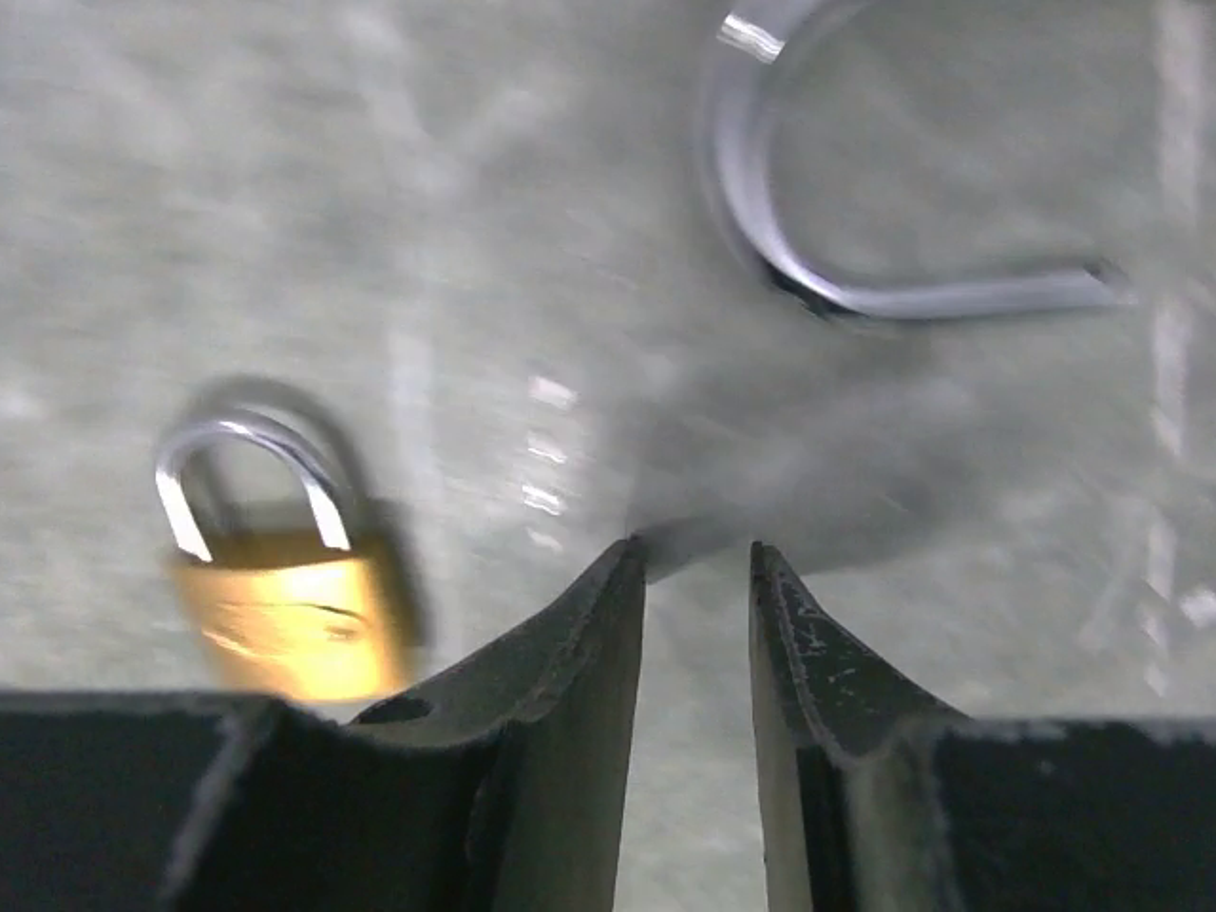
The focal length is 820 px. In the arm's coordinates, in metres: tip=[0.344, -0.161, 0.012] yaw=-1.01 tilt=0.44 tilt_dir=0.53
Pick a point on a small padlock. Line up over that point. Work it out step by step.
Small padlock: at (289, 608)
Going straight down, the gripper lands at: (698, 552)
Error right in the picture ≈ -0.072 m
Error up in the picture ≈ -0.006 m
Picture right, in the arm's axes = (cos(yaw), sin(yaw)) = (cos(-1.01), sin(-1.01)) = (0.532, -0.847)
Picture up, in the arm's axes = (-sin(yaw), cos(yaw)) = (0.847, 0.532)
Move = error right × picture right + error up × picture up = -0.072 × (0.532, -0.847) + (-0.006) × (0.847, 0.532) = (-0.043, 0.058) m
Target = tip + move = (0.344, -0.161) + (-0.043, 0.058) = (0.301, -0.103) m
Distance to move = √((-0.043)² + 0.058²) = 0.072 m
Lined up before the move (within 0.02 m)? 0.072 ≥ 0.02, so no
